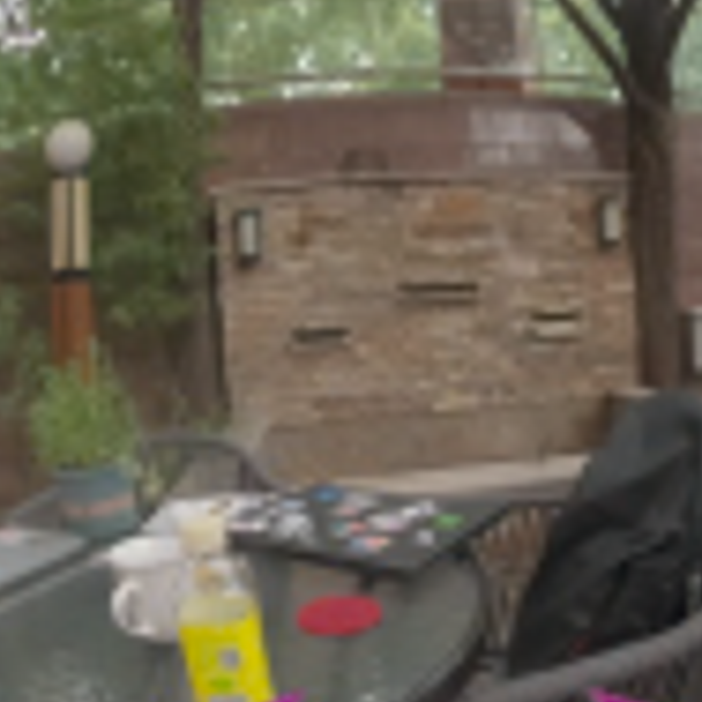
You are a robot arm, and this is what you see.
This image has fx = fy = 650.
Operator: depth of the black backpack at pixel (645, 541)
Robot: 2.1 feet
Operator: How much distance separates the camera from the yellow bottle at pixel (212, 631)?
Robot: 1.4 feet
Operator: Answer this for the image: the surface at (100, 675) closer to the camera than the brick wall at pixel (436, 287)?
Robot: Yes
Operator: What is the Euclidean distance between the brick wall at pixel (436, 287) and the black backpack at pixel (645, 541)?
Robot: 11.0 feet
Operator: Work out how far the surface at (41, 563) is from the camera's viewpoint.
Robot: 2.7 feet
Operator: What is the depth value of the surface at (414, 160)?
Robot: 12.8 feet
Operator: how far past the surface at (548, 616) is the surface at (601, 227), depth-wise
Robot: 10.8 feet
